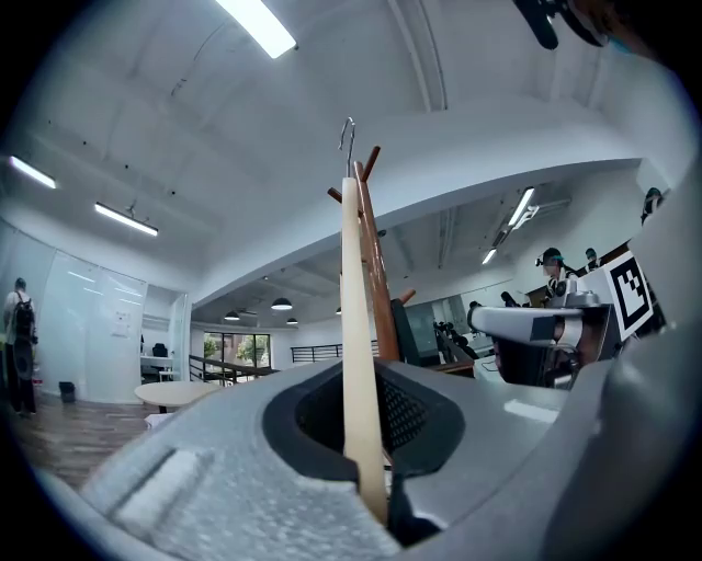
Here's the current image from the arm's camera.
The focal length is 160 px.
What's the distance between pixel column 286, row 258 and pixel column 471, row 274, in feet? A rough figure will do. Use a full sentence.
The distance from pixel column 286, row 258 to pixel column 471, row 274 is 20 feet.
the depth at pixel column 286, row 258, in feet? A rough figure will do. Use a full sentence.
Looking through the camera, pixel column 286, row 258 is about 6 feet away.
Quick one: depth of pixel column 471, row 274, in feet? A rough figure will do. Use a full sentence.
In this image, the depth of pixel column 471, row 274 is roughly 17 feet.
Give me the depth of pixel column 200, row 320. Answer in feet. A rough figure will do. Use a full sentence.
In camera coordinates, pixel column 200, row 320 has a depth of 14 feet.
If I'm looking through this camera, how far away is pixel column 316, row 212, in feet? A rough figure will do. Use a full sentence.
The estimated depth of pixel column 316, row 212 from the camera is 5 feet.
Less than 0.4 feet from the camera: is that where pixel column 380, row 340 is? (Y/N)
N.
Pixel column 269, row 356 — depth, in feet? A rough figure will do. Use a full sentence.
Along the camera's viewing axis, pixel column 269, row 356 is 20 feet out.
